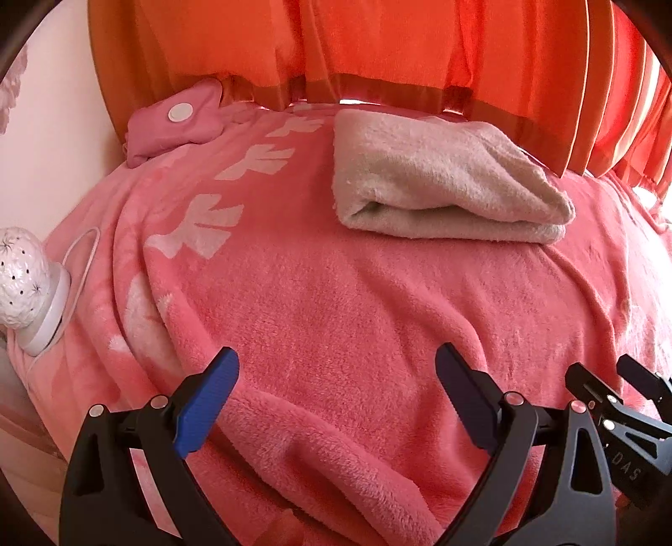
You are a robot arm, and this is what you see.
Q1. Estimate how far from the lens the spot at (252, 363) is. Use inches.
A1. Around 5.9 in

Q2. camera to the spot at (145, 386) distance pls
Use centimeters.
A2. Around 13.3 cm

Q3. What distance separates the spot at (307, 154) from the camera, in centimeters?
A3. Around 33.1 cm

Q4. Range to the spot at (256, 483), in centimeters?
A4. Around 10.4 cm

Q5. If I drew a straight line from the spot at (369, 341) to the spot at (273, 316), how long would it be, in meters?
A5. Around 0.067 m

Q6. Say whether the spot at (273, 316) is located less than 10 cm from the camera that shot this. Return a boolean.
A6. False

